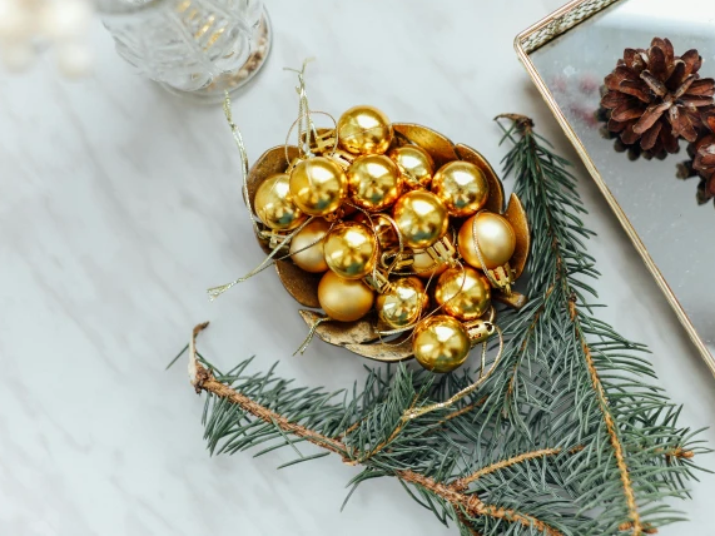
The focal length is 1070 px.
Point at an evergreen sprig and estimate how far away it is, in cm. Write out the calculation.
Location: (517, 421)
Endpoints: (205, 428), (660, 391)
Apparent span = √((660 - 205)² + (428 - 391)²) = 457 px
Physical span ≈ 18.9 cm
Distance = focal length × physical span / apparent span = 1070 × 18.9 / 457 = 44.3 cm
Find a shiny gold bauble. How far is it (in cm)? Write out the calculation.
Location: (486, 241)
Endpoints: (457, 241), (515, 239)
Apparent span = √((515 - 457)² + (241 - 239)²) = 58 px
Physical span ≈ 2.3 cm
Distance = focal length × physical span / apparent span = 1070 × 2.3 / 58 = 42.4 cm
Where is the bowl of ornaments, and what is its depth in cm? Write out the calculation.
Location: (390, 238)
Endpoints: (262, 155), (515, 306)
Apparent span = √((515 - 262)² + (306 - 155)²) = 295 px
Physical span ≈ 12.1 cm
Distance = focal length × physical span / apparent span = 1070 × 12.1 / 295 = 43.9 cm
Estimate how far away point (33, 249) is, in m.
0.490
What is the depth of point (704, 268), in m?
0.462
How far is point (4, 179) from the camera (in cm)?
49.3
